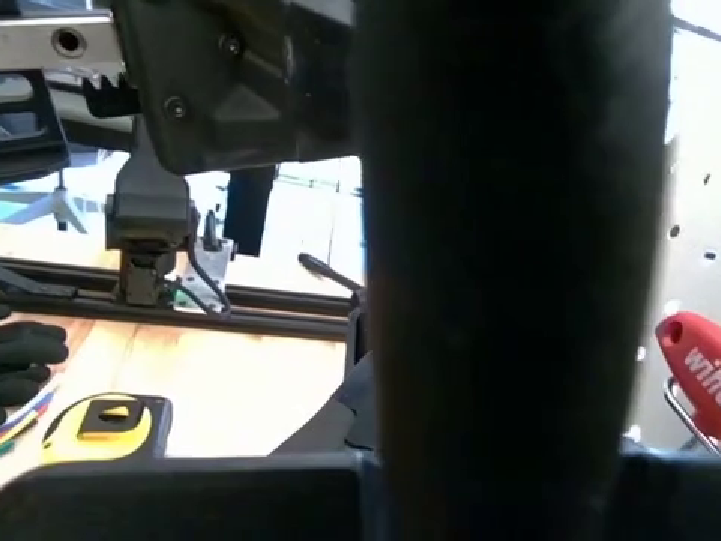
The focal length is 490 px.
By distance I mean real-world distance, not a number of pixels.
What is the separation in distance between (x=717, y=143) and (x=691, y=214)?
0.096ft

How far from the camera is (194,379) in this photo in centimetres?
48.3

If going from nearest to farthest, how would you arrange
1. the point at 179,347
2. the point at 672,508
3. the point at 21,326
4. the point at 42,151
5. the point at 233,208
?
the point at 672,508 < the point at 42,151 < the point at 21,326 < the point at 179,347 < the point at 233,208

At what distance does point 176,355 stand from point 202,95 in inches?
17.48

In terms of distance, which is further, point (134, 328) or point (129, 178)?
point (134, 328)

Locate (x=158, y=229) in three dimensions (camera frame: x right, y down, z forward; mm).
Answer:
(-198, -41, 489)

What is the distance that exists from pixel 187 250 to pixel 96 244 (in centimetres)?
18.6

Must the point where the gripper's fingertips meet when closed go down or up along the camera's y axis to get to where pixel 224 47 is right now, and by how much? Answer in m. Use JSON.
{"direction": "up", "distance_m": 0.067}

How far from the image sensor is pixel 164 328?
1.766 feet

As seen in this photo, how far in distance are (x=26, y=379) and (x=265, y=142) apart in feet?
1.380

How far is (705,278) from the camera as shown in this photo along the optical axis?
0.579ft

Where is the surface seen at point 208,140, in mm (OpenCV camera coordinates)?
(-35, -30, 113)

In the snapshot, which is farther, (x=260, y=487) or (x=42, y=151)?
(x=42, y=151)

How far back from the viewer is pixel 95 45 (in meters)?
0.108

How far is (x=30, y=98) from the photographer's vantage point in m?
0.116

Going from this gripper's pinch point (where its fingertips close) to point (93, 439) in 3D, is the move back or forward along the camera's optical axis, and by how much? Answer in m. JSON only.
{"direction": "forward", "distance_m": 0.234}

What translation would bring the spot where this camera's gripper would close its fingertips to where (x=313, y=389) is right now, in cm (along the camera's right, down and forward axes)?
(-6.4, 10.4, 39.8)

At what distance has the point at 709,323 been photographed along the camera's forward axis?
0.484 ft

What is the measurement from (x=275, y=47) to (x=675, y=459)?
8.5 cm

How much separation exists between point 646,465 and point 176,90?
10.8 cm

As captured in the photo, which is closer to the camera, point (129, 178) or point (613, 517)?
point (613, 517)

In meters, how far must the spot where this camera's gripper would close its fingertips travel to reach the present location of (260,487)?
0.076

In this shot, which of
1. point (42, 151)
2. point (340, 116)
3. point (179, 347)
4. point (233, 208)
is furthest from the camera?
point (233, 208)

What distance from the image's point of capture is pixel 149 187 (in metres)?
0.475

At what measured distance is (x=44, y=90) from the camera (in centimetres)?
11.6

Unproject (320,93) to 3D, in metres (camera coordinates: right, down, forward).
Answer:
(-0.007, -0.030, 0.083)

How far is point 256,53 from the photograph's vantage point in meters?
0.099
